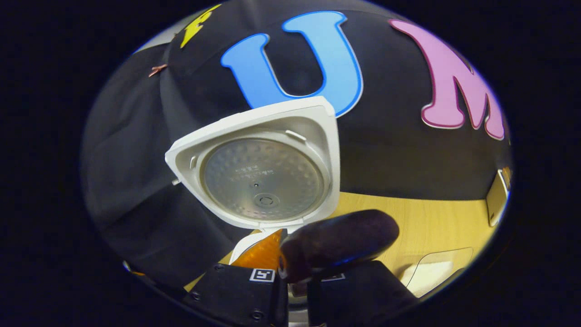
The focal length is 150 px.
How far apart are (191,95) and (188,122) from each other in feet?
0.36

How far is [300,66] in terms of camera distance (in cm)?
21.1

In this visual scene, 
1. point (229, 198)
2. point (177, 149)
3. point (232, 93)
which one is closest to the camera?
point (177, 149)

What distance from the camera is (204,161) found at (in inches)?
6.32

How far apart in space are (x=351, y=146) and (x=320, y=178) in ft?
0.63

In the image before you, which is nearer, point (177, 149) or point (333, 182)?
point (177, 149)

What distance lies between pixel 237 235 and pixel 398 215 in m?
0.78

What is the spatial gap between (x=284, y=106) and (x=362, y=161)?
30.1cm

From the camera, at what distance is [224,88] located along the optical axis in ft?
0.85

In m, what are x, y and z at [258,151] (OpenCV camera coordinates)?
(-0.036, -0.021, 0.157)

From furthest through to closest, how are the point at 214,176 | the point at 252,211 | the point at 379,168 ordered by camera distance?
the point at 379,168 > the point at 252,211 > the point at 214,176

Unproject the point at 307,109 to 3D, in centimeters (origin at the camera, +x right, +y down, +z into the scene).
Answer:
(1.5, -6.0, 12.3)

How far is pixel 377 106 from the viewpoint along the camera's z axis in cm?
21.9

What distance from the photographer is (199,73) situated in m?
0.22

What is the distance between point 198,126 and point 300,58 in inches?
13.67

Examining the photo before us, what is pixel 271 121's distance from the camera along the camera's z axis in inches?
5.20

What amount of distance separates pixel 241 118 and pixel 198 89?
0.935ft

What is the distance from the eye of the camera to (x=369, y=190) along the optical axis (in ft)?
1.49

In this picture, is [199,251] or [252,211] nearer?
[252,211]

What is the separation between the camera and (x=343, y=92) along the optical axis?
8.83 inches

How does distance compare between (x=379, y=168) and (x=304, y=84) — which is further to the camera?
(x=379, y=168)

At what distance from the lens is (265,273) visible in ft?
0.21

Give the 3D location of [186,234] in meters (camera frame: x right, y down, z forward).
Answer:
(-0.505, 0.364, 0.507)
